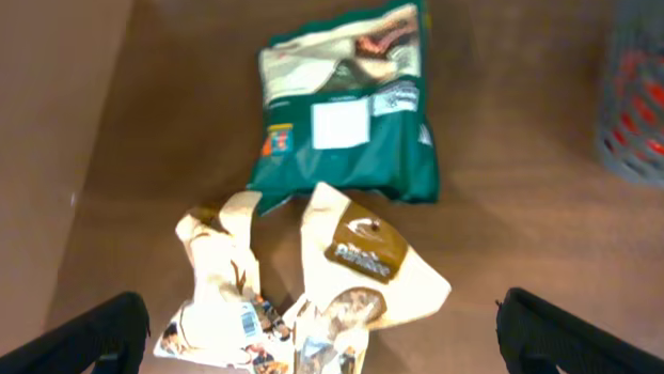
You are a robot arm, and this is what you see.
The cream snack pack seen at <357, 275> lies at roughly 30.3 cm from the camera.
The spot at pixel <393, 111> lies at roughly 30.8 cm from the camera.
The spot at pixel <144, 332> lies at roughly 9.4 cm from the camera.
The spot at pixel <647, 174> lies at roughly 27.3 cm from the camera.
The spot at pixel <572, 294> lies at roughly 29.9 cm from the camera.
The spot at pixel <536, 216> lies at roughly 32.4 cm from the camera.
